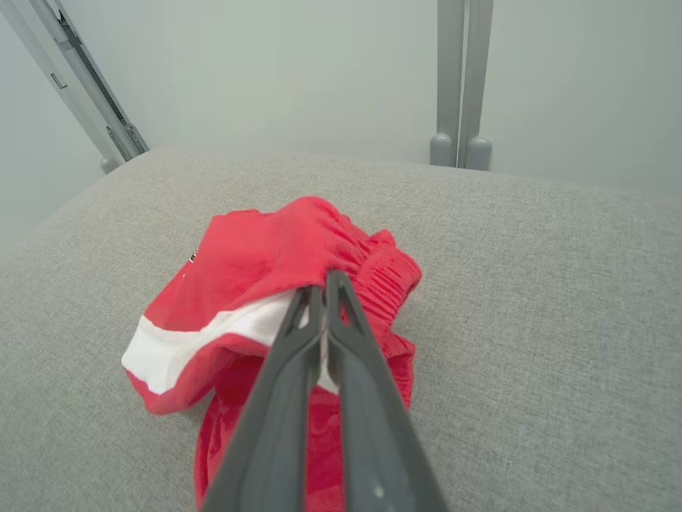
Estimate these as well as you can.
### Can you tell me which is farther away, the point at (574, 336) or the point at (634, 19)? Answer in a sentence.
The point at (634, 19) is the more distant one.

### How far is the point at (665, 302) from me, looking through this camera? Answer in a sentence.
The point at (665, 302) sits about 22.9 cm away.

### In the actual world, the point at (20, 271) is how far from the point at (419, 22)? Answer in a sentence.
That's roughly 65.5 cm.

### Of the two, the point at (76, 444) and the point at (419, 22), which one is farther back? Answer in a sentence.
The point at (419, 22) lies farther out.

